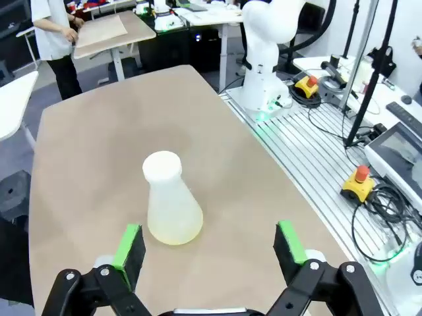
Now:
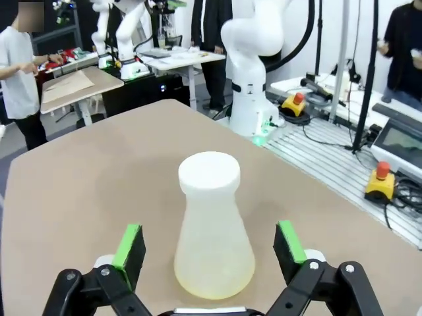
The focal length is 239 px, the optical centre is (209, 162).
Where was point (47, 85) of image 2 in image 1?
[82, 27]
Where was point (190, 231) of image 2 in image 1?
[151, 199]
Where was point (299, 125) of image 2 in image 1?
[307, 107]
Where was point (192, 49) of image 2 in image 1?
[230, 6]
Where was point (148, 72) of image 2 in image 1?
[181, 25]
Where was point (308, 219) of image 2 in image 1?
[261, 204]
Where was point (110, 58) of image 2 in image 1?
[147, 5]
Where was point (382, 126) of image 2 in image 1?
[388, 128]
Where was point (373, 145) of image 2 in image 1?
[367, 146]
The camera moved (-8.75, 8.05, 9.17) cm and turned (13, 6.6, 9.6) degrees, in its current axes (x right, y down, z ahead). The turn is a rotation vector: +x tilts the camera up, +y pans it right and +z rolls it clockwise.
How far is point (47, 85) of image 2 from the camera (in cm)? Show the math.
Match in image 1: (82, 27)
Lens distortion: too large to triangulate
Depth ≈ 179.5 cm
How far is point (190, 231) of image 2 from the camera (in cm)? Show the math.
Match in image 1: (151, 199)
Lens distortion: small
With the camera's turn undone = (151, 199) rotated by (-13, -6.6, -9.6) degrees = (128, 273)
Parallax in x = 128 - 190 = -62 px
Pixels from centre = 128 - 209 = -81 px
Depth = (focal length · move right - pixels from centre · move ahead) / parallax = (239 · (-8.75) - (-81) · 9.17) / (-62) = (-2091.25 - (-742.77)) / (-62) = -1348.48 / (-62) = 21.7 cm
